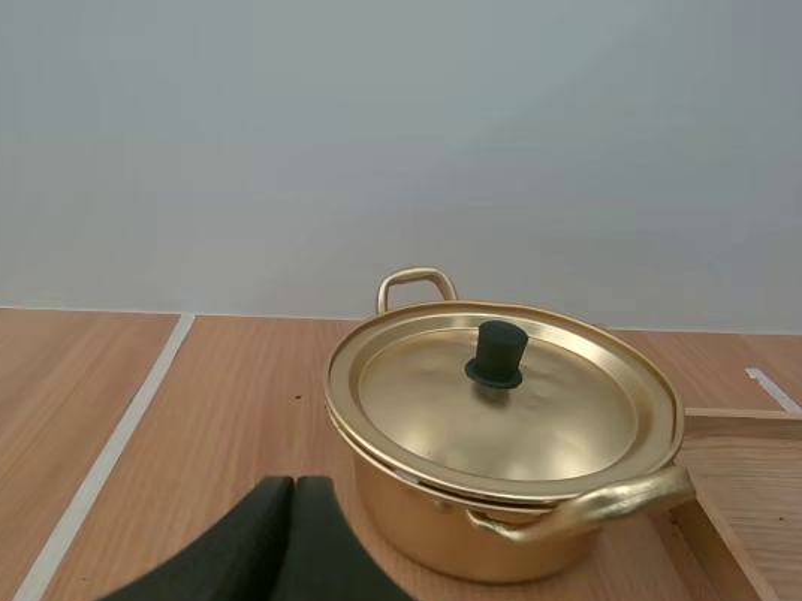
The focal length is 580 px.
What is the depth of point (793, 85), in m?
0.396
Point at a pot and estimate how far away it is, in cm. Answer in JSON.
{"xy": [513, 500], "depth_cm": 21.5}
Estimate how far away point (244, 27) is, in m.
0.383
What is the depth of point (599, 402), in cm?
27.6
